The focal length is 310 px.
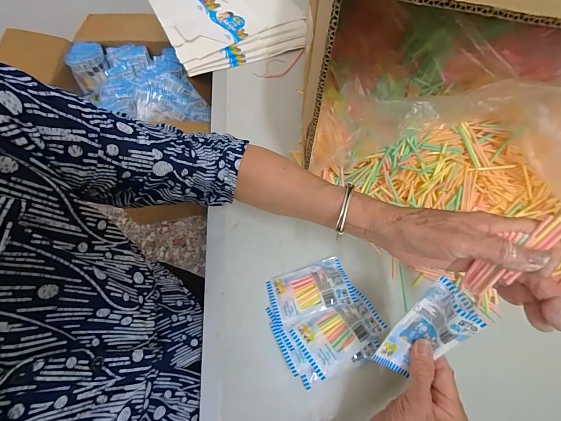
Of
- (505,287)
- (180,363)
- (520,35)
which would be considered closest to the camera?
(505,287)

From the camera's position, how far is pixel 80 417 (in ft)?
0.766

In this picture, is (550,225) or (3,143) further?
(550,225)

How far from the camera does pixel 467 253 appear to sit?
0.240 meters

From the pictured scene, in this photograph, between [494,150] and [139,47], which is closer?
[494,150]

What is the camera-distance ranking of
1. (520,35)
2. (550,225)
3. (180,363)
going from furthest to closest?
(520,35) → (180,363) → (550,225)

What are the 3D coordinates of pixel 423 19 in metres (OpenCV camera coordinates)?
(0.207, -0.275, 0.442)

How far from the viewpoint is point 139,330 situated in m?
0.313

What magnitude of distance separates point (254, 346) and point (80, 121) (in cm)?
30.0

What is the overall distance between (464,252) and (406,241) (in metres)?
0.044

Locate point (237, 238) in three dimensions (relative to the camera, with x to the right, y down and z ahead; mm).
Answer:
(-62, 40, 440)

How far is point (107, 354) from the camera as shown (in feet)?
0.890

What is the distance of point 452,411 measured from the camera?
0.896 feet

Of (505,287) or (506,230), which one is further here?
(505,287)

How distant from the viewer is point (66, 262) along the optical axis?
0.749ft

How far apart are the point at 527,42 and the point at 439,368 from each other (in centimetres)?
46.6

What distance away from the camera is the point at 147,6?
89.0 cm

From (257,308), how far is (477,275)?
25.0 cm

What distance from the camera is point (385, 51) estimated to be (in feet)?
1.492

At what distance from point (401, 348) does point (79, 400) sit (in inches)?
11.26

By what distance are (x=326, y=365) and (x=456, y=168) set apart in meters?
0.332

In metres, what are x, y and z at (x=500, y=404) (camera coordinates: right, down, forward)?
(0.312, 0.275, 0.434)

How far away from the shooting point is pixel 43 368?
0.207 m
